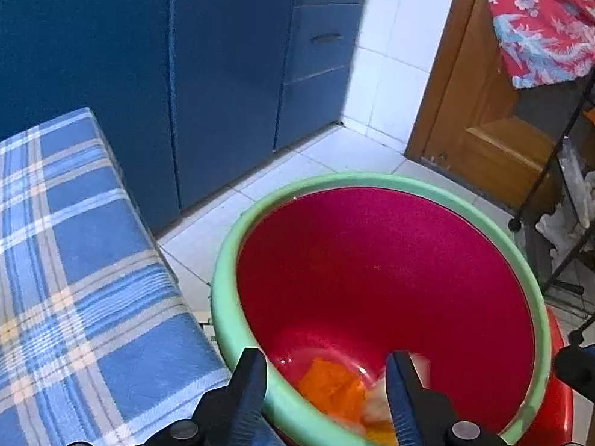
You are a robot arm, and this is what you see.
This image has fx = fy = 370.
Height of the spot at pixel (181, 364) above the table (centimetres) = 0
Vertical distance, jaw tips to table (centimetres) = 4
